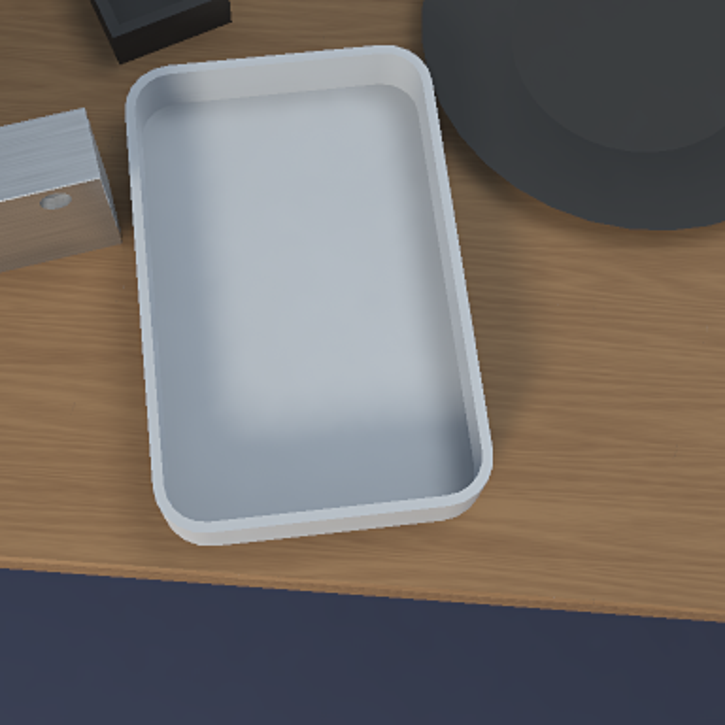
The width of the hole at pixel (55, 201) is 1.7 centimeters.
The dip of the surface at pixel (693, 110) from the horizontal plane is 0°.
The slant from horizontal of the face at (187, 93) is 89°.
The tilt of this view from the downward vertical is 19°.
